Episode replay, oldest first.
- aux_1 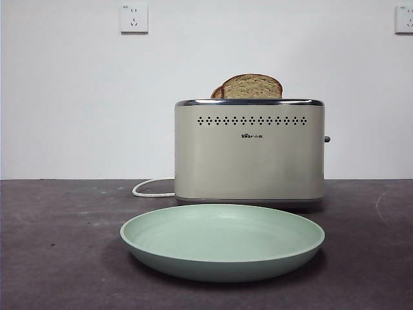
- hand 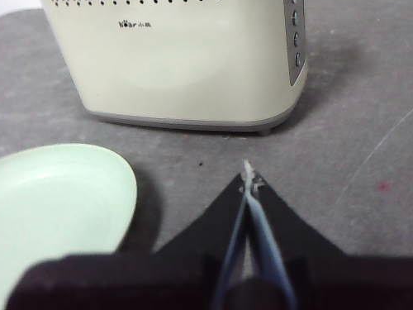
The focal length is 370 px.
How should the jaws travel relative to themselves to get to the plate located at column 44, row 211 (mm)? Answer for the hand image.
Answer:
Left 163 mm; down 112 mm; forward 137 mm
